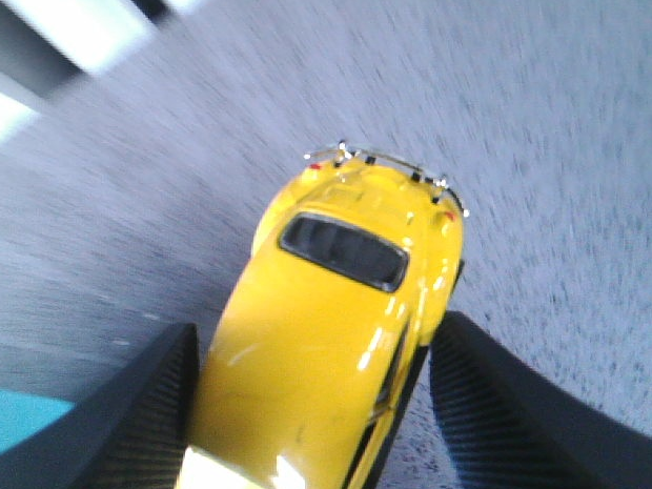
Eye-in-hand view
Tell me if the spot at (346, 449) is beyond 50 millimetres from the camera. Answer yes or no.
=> Yes.
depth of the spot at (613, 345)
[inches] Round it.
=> 10
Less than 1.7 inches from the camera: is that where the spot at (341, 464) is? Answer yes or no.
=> No.
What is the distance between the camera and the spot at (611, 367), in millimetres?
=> 257
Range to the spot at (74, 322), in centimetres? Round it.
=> 34
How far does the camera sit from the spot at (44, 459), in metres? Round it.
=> 0.07
